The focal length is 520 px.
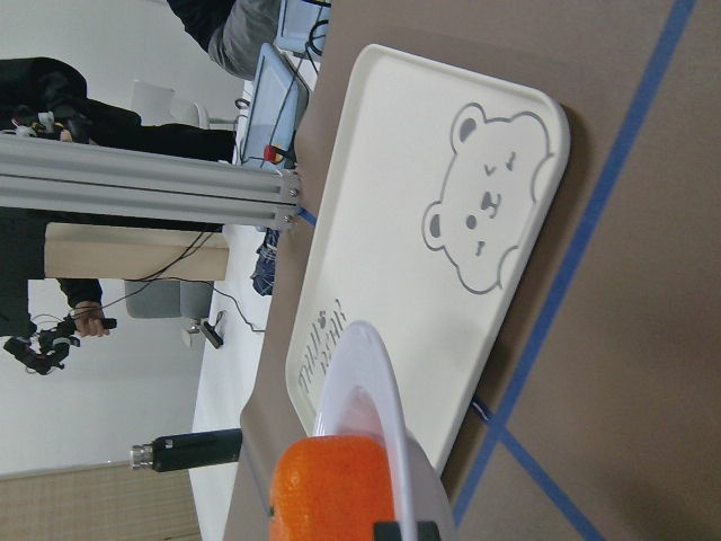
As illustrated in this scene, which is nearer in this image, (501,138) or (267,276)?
(501,138)

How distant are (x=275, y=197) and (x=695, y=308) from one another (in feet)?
1.51

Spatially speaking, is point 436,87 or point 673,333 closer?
point 673,333

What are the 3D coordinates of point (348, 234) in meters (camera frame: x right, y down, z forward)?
(-0.013, -0.032, 0.498)

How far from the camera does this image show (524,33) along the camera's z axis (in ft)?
1.01

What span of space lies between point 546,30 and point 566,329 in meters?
0.17

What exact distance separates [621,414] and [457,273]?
0.450ft

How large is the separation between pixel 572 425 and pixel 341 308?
27.0 centimetres

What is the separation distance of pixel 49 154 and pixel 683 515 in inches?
21.54

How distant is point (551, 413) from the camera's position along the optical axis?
11.17 inches

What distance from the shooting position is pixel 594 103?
26.6cm

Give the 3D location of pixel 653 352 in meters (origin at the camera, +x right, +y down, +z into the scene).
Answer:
(0.132, 0.038, 0.235)

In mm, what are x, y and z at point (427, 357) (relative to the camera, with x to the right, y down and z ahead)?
(48, 65, 381)

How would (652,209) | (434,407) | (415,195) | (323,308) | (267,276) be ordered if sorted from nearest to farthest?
(652,209), (434,407), (415,195), (323,308), (267,276)

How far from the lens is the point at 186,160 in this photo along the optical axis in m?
0.55

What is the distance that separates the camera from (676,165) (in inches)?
9.00

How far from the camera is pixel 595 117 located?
0.27 m

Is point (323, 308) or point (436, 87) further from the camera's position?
point (323, 308)

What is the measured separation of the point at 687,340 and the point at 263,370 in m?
0.57

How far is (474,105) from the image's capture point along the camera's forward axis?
1.125 feet

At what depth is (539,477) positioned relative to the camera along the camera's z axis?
0.952 feet

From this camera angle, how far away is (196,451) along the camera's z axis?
1039mm

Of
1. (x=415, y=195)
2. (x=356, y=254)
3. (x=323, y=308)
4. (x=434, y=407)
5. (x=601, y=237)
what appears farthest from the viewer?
(x=323, y=308)
